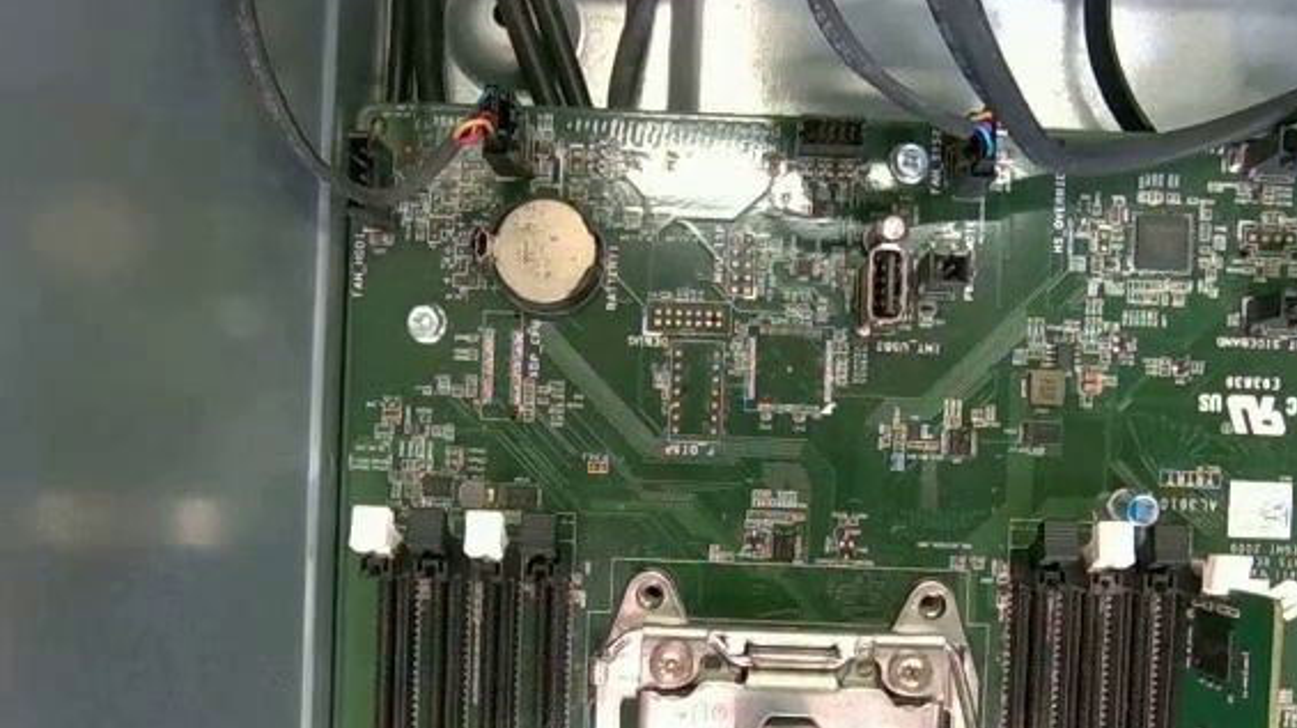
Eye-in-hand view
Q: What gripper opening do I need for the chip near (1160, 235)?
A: That'd be about 0.5 inches.
